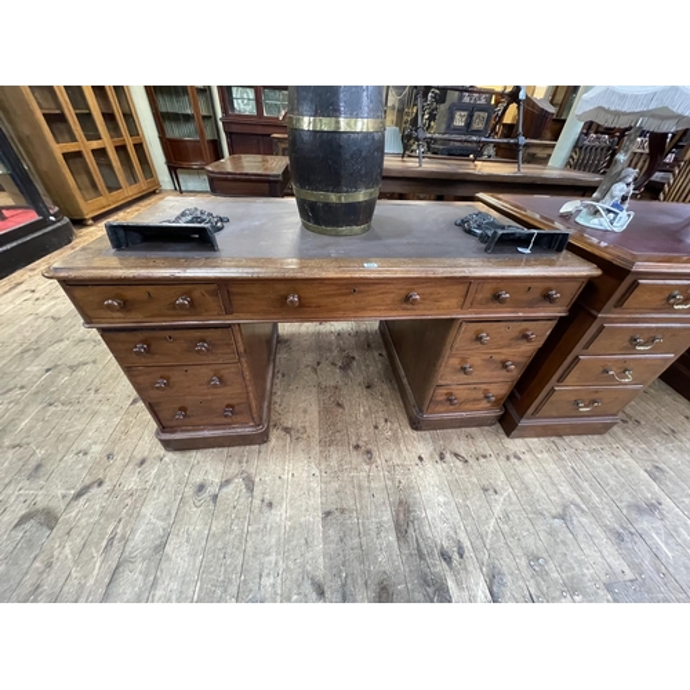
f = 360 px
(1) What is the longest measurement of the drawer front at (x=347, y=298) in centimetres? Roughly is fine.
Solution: Roughly 70cm.
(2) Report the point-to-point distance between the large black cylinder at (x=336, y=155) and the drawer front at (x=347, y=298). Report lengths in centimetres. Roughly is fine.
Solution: 39cm or so.
